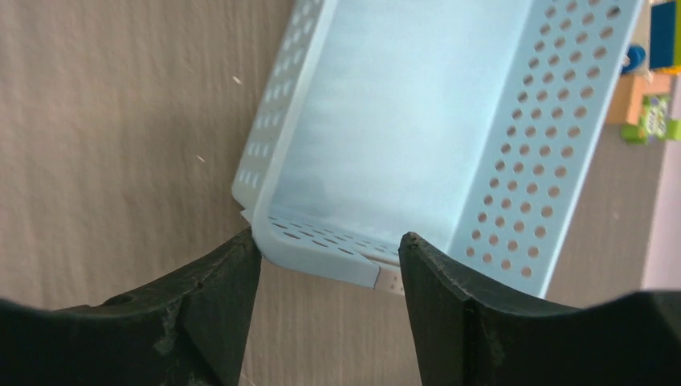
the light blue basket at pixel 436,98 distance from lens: 26.8 cm
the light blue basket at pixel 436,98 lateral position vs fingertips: 8.1 cm right
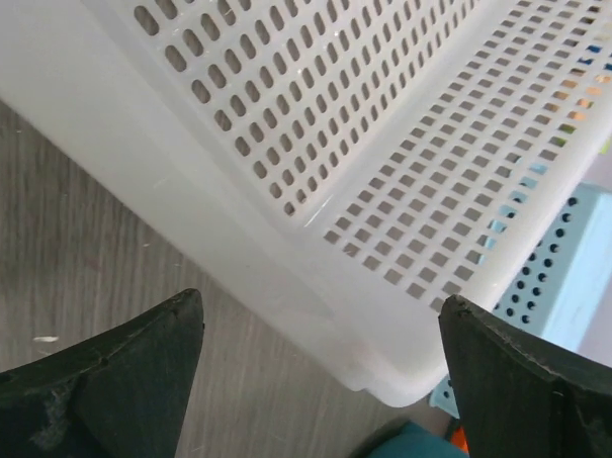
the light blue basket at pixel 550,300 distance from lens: 40.5 cm
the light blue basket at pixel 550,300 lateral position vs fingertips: 20.9 cm right
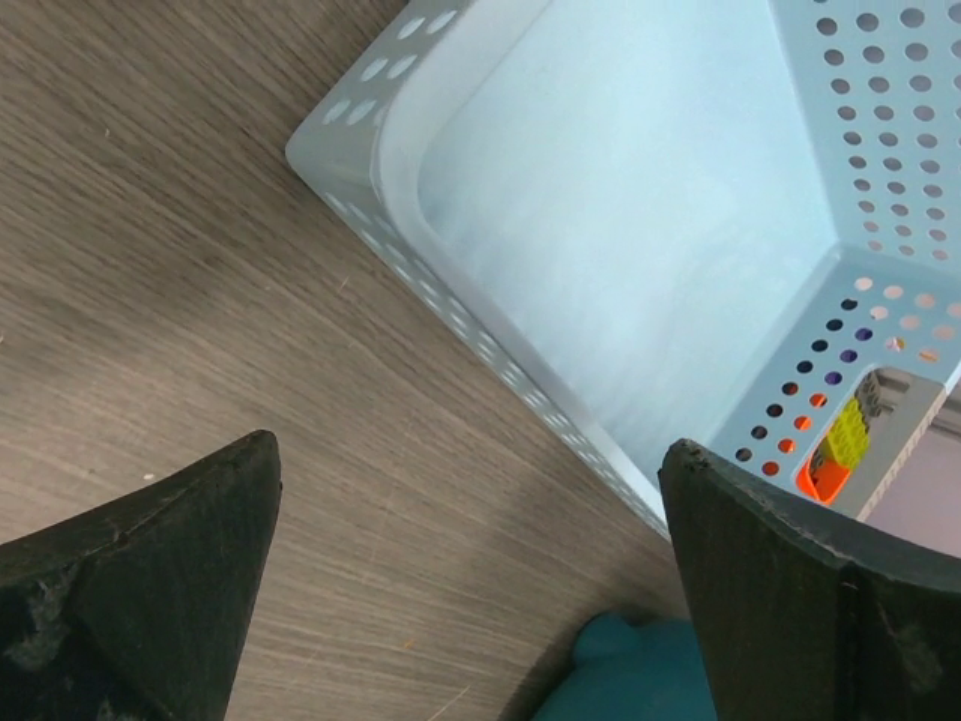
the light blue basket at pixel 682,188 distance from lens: 27.6 cm
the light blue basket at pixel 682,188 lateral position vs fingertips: 8.9 cm right
